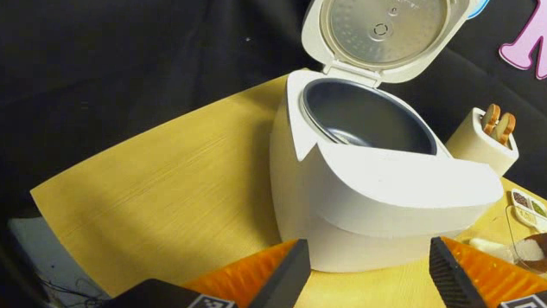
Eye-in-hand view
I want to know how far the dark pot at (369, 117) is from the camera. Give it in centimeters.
approximately 42.1 cm

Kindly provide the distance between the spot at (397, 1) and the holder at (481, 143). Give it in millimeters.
approximately 331 mm

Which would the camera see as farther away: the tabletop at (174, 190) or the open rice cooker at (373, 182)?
the tabletop

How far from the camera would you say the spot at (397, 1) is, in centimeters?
approximately 30.5 cm

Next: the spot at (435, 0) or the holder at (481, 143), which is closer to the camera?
the spot at (435, 0)

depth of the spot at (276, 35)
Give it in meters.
approximately 0.776 m

